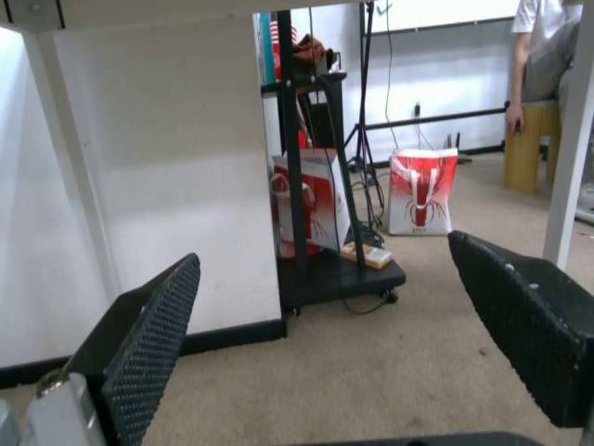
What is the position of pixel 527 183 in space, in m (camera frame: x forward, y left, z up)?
(1.826, -1.405, 0.222)

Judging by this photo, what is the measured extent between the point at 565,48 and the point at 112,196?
2.12 m

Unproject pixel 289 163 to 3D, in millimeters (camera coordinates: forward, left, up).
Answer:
(931, 25, 156)

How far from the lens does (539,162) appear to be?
211.0cm

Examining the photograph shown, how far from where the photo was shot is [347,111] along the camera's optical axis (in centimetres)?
280.5

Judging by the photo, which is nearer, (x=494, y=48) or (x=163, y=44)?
(x=163, y=44)

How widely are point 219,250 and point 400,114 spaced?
257.9cm

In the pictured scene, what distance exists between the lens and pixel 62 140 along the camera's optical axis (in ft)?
2.10

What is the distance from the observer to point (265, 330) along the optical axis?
0.91 meters

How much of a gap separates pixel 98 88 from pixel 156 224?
0.28 meters

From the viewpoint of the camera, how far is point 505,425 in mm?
599

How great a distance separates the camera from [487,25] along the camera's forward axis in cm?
281.0

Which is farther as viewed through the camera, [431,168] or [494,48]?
[494,48]

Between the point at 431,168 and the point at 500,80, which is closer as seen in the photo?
the point at 431,168

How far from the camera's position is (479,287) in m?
0.10

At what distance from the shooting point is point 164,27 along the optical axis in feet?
2.33

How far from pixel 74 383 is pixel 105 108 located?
0.84 meters

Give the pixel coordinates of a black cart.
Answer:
(335, 279)
